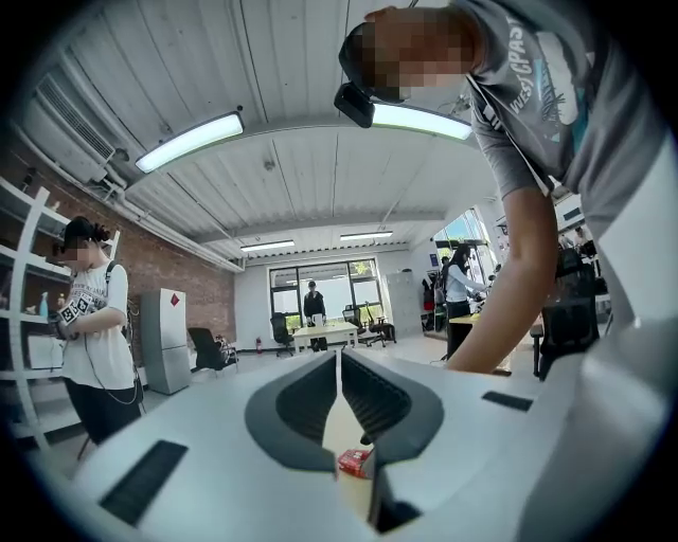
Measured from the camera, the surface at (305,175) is 206 centimeters away.
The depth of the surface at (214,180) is 172 centimeters.
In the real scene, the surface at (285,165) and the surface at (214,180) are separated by 105 centimeters, point to point.
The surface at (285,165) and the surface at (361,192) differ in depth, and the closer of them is the surface at (285,165).
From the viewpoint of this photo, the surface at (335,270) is 482 centimeters away.
